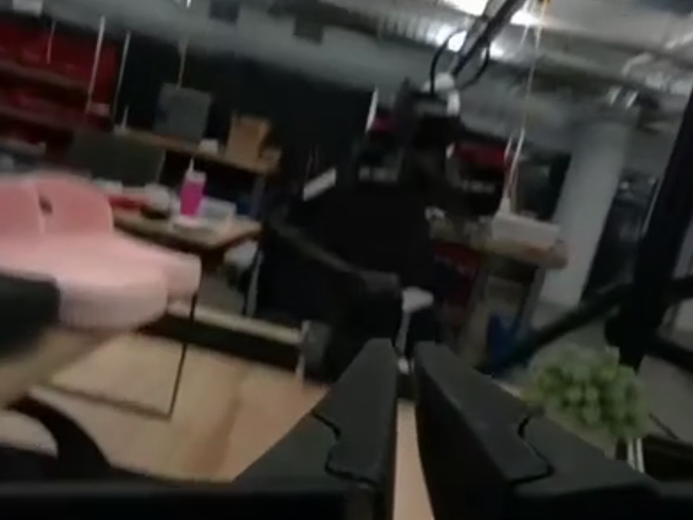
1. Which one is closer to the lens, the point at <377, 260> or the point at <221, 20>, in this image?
the point at <377, 260>
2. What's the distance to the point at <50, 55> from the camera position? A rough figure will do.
491 cm
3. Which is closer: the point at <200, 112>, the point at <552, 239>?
the point at <552, 239>
